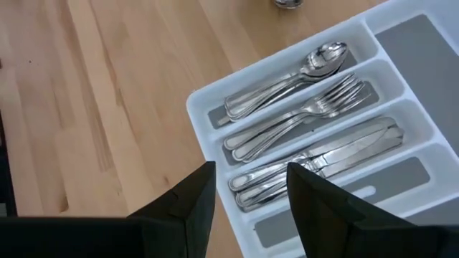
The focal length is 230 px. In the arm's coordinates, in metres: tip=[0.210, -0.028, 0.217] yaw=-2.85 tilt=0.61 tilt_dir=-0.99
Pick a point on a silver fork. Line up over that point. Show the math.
Silver fork: at (311, 107)
Going straight down, the gripper lands at: (269, 178)
Error right in the image ≈ 0.060 m
Error up in the image ≈ 0.096 m
Image right, in the arm's axes = (cos(yaw), sin(yaw)) = (cos(-2.85), sin(-2.85)) = (-0.958, -0.287)
Image up, in the arm's axes = (-sin(yaw), cos(yaw)) = (0.287, -0.958)
Move = error right × image right + error up × image up = 0.060 × (-0.958, -0.287) + 0.096 × (0.287, -0.958) = (-0.030, -0.109) m
New position = tip + move = (0.210, -0.028) + (-0.030, -0.109) = (0.180, -0.137) m
Distance to move = √((-0.030)² + (-0.109)²) = 0.113 m
Already lined up (within 0.02 m)? 0.113 ≥ 0.02, so no
